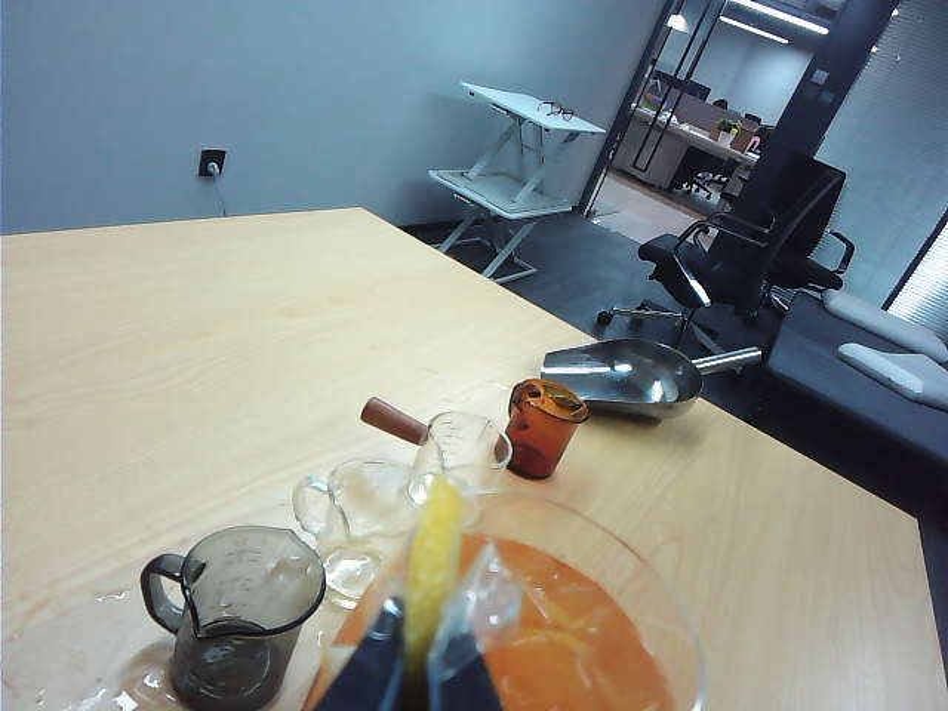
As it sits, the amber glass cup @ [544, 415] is 0.059 meters tall.
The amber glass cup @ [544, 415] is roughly 0.053 meters across.
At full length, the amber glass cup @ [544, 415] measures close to 0.080 meters.
